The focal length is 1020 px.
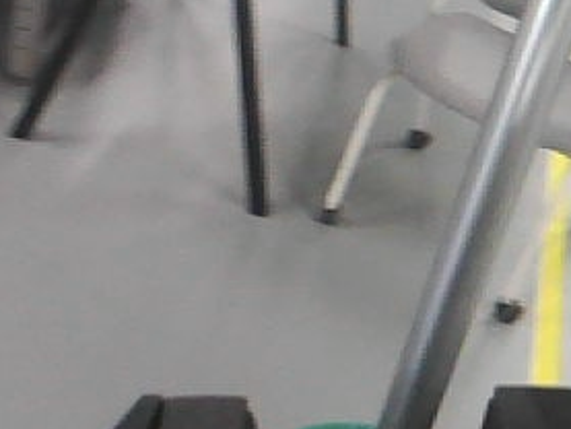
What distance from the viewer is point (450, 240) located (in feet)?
0.375

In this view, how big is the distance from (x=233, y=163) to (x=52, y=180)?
0.421 metres

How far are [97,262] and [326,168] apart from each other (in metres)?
0.700

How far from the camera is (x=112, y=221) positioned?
2115 millimetres

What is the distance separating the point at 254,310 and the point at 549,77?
1.876m

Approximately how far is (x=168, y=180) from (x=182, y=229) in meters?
0.186

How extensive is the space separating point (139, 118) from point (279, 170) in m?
0.359

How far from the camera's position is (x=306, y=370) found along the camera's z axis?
1.868 metres

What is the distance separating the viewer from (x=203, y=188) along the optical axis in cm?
228.4

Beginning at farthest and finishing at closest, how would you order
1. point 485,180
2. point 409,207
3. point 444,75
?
point 409,207
point 444,75
point 485,180

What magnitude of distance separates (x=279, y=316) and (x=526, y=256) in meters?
0.515

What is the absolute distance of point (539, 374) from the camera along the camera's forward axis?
6.565 feet

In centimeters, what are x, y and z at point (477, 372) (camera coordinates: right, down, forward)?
(37.2, 30.7, 196.5)

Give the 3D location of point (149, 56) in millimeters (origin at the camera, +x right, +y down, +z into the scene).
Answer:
(-360, -421, 2762)

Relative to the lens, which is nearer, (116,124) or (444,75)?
(444,75)

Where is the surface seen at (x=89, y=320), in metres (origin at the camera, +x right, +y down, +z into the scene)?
(-0.346, 0.189, 1.857)

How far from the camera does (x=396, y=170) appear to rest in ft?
8.374

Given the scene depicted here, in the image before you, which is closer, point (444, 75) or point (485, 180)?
point (485, 180)

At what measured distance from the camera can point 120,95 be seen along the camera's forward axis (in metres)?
2.543

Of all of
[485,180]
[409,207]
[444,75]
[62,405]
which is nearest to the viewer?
[485,180]

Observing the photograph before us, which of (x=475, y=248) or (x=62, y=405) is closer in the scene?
(x=475, y=248)

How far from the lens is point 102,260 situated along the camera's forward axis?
1.999 meters

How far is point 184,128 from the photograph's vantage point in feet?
8.155
